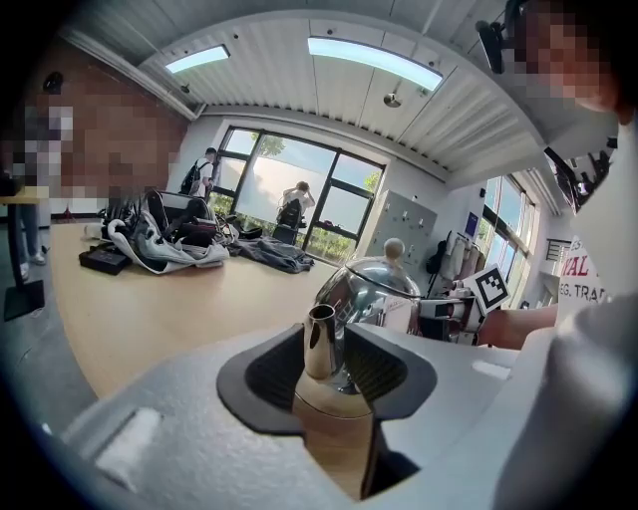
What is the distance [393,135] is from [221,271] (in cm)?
303.6

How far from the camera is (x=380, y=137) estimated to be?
2.174m

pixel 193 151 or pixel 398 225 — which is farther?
pixel 193 151

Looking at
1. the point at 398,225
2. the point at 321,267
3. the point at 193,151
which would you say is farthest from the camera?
the point at 193,151

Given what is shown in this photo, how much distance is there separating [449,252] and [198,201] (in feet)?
10.800

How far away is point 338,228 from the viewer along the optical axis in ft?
9.185

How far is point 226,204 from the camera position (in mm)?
2843

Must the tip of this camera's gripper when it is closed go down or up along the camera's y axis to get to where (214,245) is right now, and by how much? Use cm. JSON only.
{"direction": "up", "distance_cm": 7.2}

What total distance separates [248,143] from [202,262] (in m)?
3.544

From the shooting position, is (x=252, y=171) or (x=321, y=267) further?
(x=252, y=171)

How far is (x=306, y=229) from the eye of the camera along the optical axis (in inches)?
110.05

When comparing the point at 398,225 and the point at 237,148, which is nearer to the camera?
the point at 398,225

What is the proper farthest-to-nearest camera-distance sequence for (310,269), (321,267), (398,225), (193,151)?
(193,151)
(398,225)
(321,267)
(310,269)

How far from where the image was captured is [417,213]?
6.521 feet

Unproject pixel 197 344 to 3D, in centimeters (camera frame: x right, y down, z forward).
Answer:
(-18.7, 14.1, 16.9)

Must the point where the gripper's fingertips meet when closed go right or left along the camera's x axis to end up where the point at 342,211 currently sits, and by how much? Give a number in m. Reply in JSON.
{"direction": "right", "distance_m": 0.399}

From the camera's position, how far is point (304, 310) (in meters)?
0.392

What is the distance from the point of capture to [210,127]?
2.273 metres

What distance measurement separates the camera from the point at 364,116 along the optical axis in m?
1.844

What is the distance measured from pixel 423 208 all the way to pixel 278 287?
2.372m

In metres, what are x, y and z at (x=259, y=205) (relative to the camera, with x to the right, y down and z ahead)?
(-1.218, -0.918, 2.815)

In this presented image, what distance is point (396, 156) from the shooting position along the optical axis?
2.297 meters

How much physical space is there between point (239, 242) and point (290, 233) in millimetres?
1465

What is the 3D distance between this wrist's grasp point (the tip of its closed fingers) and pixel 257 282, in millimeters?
388

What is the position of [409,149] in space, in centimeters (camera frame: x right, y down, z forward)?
(158.9, -183.3, 217.5)

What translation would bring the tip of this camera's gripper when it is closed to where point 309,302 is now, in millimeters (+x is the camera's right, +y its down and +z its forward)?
(-42, 101, 333)

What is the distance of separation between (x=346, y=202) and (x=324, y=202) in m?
0.413
